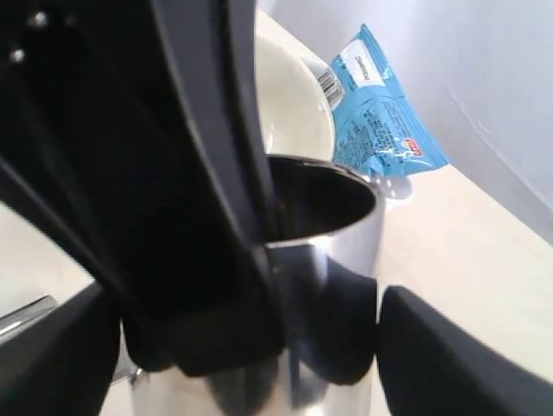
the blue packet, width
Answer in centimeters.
4.9 centimetres

